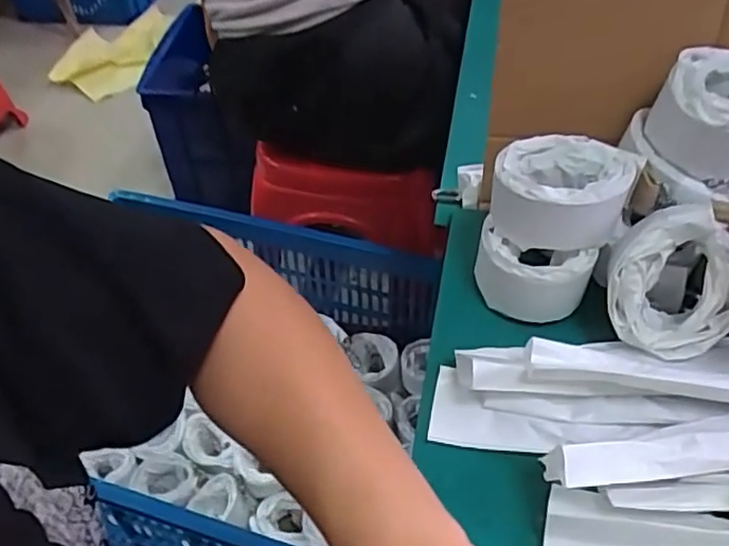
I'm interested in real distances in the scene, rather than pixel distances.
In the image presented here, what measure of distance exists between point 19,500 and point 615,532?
0.31m

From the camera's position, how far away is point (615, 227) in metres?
0.49

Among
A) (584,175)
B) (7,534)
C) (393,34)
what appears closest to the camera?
(7,534)

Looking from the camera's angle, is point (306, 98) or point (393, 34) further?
point (306, 98)

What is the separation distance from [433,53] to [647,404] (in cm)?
63.6

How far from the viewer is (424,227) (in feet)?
3.47

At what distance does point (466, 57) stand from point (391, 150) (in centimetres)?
28.0

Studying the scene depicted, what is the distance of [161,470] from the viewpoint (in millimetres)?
1112

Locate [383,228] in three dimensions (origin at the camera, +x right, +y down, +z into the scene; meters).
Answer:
(0.031, -0.075, 1.089)

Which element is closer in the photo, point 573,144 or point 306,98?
point 573,144

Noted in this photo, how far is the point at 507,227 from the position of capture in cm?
47.9

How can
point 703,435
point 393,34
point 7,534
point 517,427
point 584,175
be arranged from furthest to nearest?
point 393,34 > point 584,175 > point 517,427 > point 703,435 > point 7,534

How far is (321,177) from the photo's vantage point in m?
1.05

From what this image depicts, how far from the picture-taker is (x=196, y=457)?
1123 millimetres

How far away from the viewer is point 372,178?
104.4cm

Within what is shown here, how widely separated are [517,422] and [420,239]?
0.66 metres

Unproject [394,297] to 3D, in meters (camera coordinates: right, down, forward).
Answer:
(0.050, 0.040, 1.069)

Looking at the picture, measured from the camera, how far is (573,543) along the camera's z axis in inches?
14.63

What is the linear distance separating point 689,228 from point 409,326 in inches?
28.58

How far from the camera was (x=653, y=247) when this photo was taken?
432 mm

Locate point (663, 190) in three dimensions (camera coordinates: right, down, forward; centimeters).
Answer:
(21.6, -6.0, 46.4)

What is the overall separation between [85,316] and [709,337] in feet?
1.27

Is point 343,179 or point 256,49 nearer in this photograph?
point 256,49
